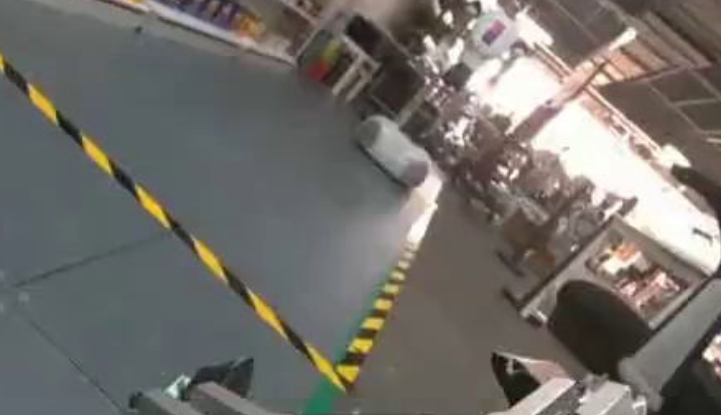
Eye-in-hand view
The z-distance from the camera to the point at column 257, row 338 is 104 cm.
As the crow flies, the point at column 9, row 265 to the point at column 239, row 188 is 84 cm.
In this photo, of the point at column 239, row 188 and the point at column 74, row 196, the more distant one is the point at column 239, row 188.
